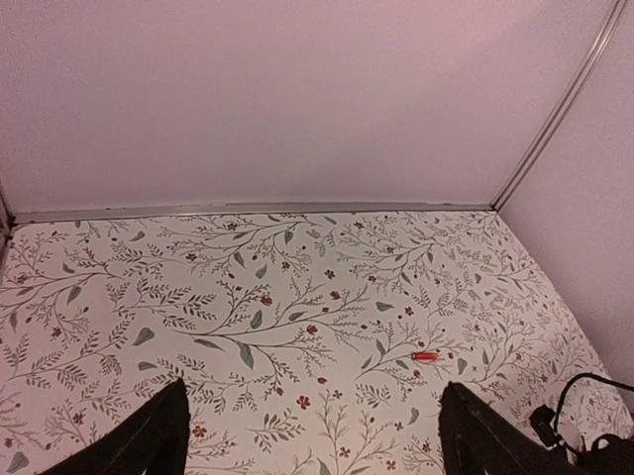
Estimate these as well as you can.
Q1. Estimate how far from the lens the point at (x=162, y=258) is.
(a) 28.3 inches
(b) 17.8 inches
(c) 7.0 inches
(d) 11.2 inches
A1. b

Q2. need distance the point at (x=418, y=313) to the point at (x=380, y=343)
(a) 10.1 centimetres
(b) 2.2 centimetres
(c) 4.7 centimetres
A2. a

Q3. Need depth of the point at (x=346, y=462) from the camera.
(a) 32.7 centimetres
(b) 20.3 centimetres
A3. a

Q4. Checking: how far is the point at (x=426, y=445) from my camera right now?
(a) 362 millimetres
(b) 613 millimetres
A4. a

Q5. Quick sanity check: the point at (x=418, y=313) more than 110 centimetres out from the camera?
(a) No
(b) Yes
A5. a

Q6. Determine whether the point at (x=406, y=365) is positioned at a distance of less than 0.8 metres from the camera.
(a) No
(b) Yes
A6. b

